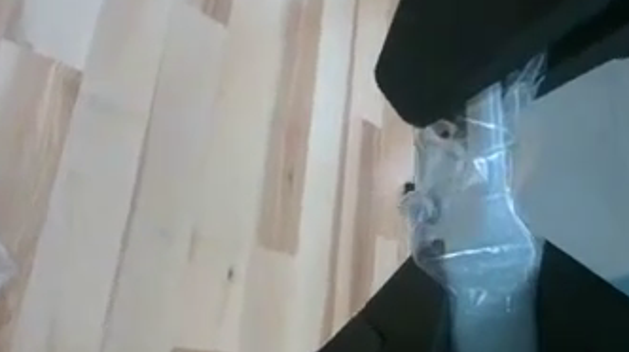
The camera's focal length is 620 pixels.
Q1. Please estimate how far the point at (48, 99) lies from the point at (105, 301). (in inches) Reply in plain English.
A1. Roughly 4.5 inches.

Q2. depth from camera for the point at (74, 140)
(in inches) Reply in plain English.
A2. 14.6 inches.

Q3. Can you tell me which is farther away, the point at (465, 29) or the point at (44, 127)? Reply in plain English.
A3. That would be the point at (44, 127).

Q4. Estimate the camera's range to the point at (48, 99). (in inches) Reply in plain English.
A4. Approximately 14.4 inches.

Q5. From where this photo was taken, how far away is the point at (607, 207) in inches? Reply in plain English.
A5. Close to 120.1 inches.

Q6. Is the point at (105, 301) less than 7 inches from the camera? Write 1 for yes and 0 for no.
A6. 0

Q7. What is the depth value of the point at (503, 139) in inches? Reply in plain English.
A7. 3.2 inches, roughly.

